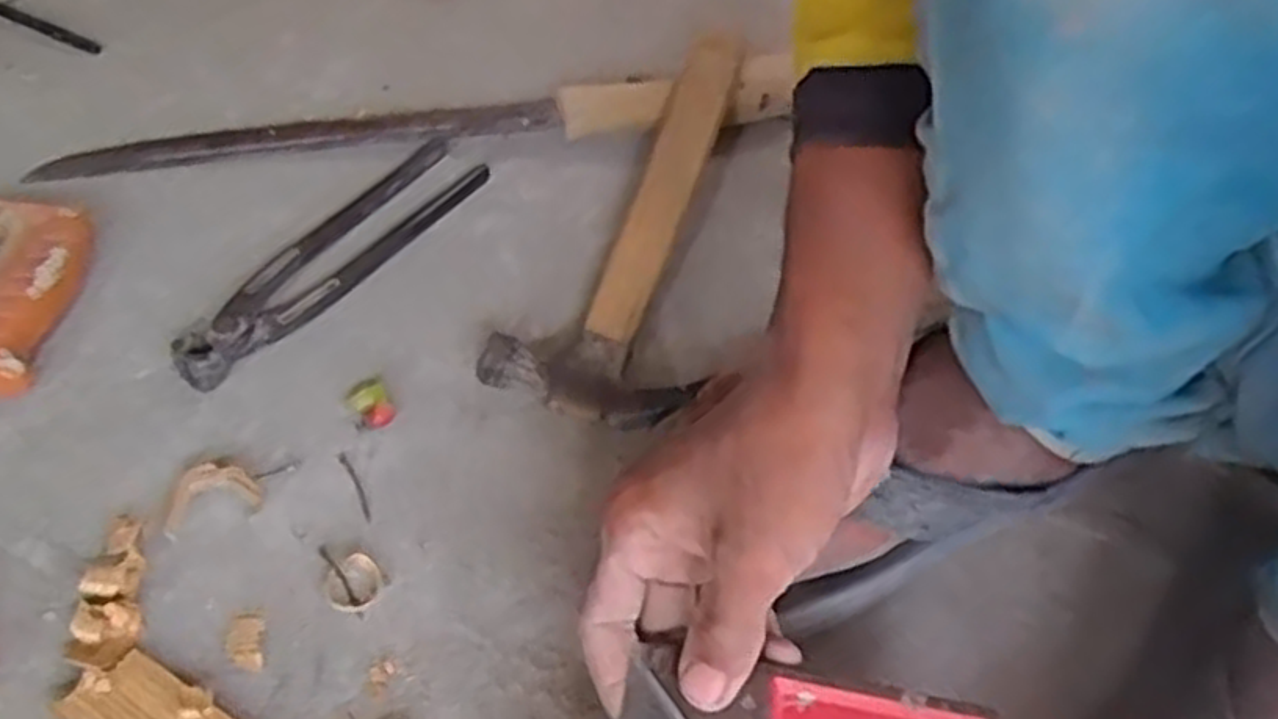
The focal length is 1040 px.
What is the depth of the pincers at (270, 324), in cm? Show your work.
Endpoints: (190, 386), (478, 165)
Real size: about 18.1 cm
Apparent size = sqrt((478 - 190)^2 + (386 - 165)^2) = 363 px
Distance = focal length * real size / apparent size = 1040 * 18.1 / 363 = 51.9 cm
